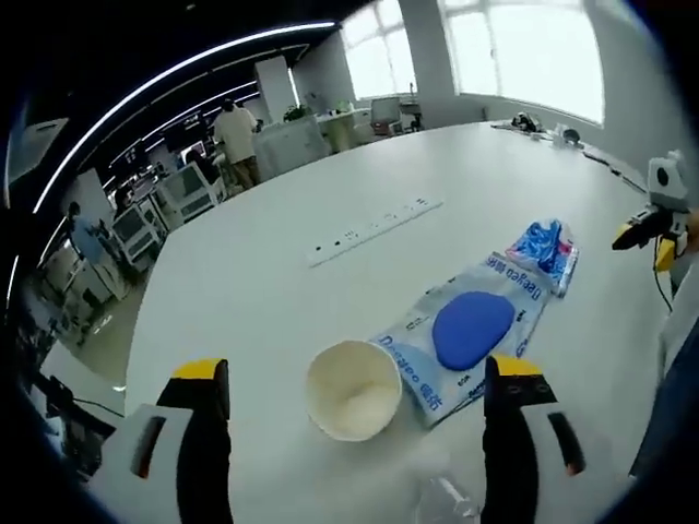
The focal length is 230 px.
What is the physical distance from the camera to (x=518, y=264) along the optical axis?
0.246 m

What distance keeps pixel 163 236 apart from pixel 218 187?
1.302 m

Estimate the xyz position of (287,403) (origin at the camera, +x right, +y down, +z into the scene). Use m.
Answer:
(-0.073, 0.151, 0.200)

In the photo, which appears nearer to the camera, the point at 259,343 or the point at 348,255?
the point at 259,343

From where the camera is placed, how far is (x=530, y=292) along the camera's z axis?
0.220m

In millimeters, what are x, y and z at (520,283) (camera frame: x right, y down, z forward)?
(202, 30, 232)

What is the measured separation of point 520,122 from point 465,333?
1558 mm

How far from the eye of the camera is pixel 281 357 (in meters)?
0.246

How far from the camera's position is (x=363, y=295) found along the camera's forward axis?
298mm

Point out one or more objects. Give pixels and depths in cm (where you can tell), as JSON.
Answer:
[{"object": "worktop", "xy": [273, 295], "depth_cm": 32.9}, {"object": "paper cup", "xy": [353, 389]}, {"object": "wipes pack", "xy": [470, 333], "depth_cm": 20.9}]

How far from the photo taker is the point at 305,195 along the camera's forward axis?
0.592 meters

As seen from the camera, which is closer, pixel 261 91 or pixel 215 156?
pixel 215 156

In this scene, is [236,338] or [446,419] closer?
[446,419]

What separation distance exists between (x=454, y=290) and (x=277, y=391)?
23.2 cm

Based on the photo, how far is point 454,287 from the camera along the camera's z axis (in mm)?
256

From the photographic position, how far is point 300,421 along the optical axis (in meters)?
0.183

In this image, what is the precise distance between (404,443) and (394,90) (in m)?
3.925

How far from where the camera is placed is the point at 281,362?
0.787ft
